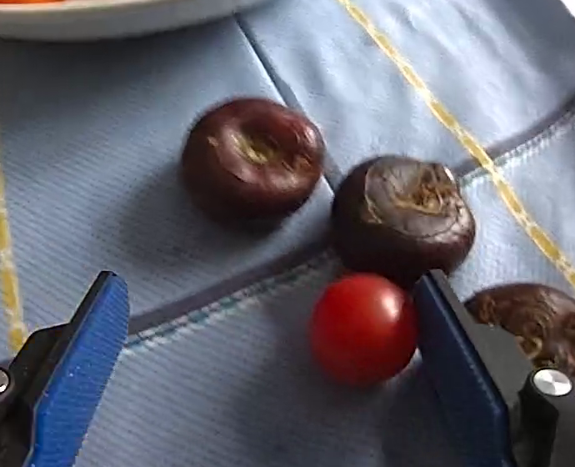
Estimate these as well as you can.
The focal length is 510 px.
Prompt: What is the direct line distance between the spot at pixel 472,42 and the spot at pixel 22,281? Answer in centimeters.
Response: approx. 19.5 cm

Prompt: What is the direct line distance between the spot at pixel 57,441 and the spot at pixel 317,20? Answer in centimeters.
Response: approx. 18.3 cm

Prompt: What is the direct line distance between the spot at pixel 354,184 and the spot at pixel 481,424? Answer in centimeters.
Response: approx. 7.5 cm

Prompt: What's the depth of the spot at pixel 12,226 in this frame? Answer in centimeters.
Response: approx. 14.7 cm

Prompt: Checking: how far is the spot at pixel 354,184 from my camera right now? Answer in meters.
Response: approx. 0.135 m

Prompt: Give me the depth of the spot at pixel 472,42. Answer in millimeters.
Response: approx. 199 mm

